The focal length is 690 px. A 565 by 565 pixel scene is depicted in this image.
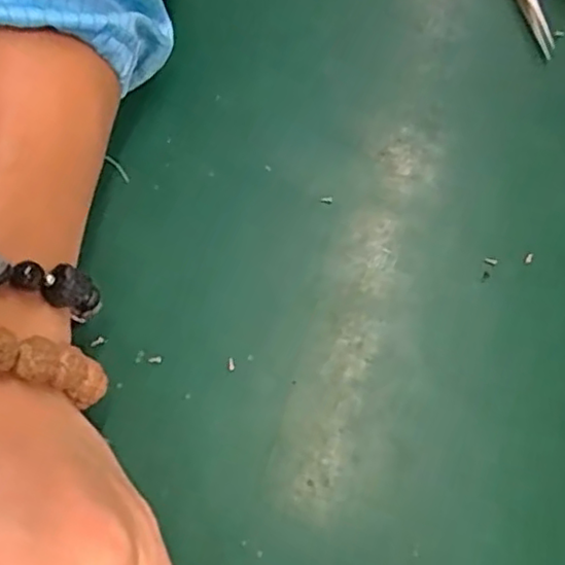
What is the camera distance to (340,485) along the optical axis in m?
0.25

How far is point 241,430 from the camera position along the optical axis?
253mm

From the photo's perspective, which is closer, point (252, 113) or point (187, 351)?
point (187, 351)

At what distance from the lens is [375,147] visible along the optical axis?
0.944ft

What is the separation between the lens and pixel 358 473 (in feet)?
0.81

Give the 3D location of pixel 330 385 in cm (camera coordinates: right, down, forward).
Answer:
(1.8, 3.8, 25.7)

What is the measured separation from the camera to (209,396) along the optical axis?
25.8cm

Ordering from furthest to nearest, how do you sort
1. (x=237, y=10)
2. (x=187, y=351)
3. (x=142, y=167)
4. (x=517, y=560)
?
(x=237, y=10)
(x=142, y=167)
(x=187, y=351)
(x=517, y=560)

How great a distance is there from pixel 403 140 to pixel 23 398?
0.587 ft

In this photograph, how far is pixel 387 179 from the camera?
0.28m

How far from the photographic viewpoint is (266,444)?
0.25m

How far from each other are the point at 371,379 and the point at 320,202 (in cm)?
7.6

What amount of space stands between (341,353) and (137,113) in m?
0.14

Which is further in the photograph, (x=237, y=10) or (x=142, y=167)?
(x=237, y=10)

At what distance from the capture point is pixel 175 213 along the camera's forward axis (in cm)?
28.7

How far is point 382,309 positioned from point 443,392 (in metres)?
0.04

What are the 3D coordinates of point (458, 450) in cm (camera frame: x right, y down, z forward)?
(6.3, 6.0, 24.8)

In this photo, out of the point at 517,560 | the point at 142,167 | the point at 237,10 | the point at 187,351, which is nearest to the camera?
the point at 517,560

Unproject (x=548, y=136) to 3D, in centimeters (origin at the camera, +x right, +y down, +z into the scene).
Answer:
(11.7, -6.4, 29.2)

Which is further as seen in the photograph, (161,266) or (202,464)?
(161,266)

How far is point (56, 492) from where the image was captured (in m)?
0.18

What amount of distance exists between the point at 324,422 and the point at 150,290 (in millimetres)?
84
